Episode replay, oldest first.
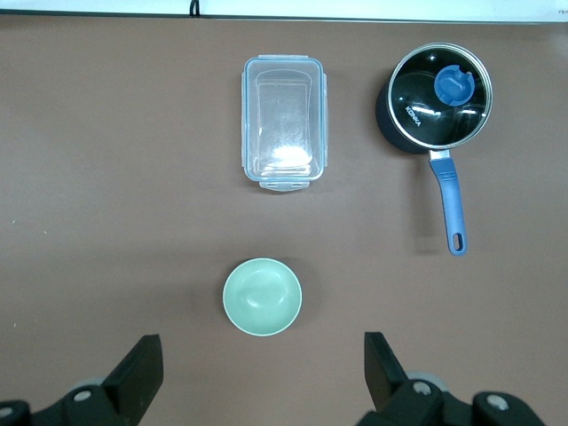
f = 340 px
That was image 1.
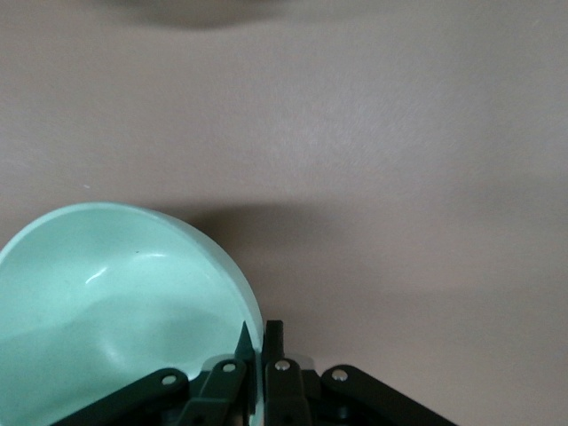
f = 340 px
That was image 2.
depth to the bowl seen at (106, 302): 0.181 metres
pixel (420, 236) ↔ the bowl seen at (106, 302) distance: 0.177 metres
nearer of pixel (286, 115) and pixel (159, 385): pixel (159, 385)
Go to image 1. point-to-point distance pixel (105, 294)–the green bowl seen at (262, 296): 0.287 metres
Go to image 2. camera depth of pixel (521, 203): 0.197 metres
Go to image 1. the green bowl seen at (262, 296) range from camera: 0.619 metres
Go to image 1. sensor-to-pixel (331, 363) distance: 0.631 metres
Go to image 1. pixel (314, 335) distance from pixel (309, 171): 0.301 metres
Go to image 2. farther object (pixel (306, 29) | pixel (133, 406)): pixel (306, 29)
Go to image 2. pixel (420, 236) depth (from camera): 0.199 metres
